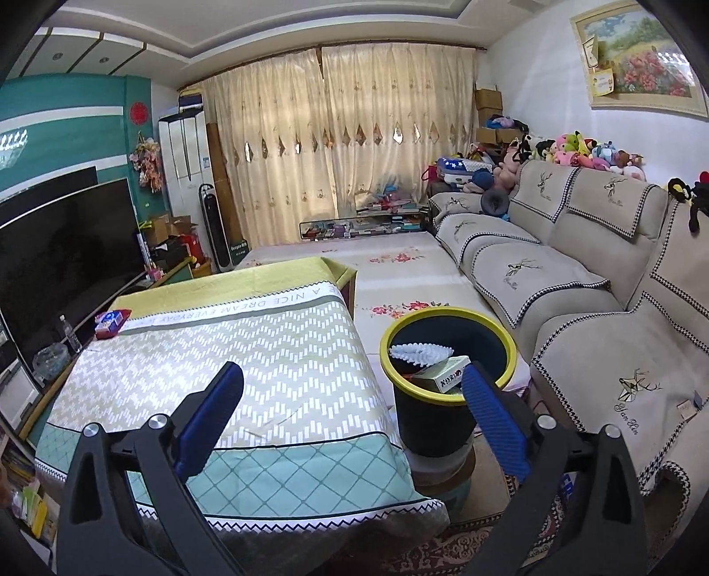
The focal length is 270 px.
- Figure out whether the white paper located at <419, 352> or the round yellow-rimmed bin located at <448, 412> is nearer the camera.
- the round yellow-rimmed bin
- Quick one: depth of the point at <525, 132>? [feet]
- 6.0 feet
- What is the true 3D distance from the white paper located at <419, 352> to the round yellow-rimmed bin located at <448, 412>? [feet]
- 0.4 feet
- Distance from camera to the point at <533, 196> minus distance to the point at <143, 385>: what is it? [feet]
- 4.2 feet
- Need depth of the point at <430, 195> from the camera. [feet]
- 8.3 feet
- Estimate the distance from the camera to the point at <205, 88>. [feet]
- 7.5 feet
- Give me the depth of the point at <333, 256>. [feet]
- 7.6 feet
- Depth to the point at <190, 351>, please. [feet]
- 1.4 feet
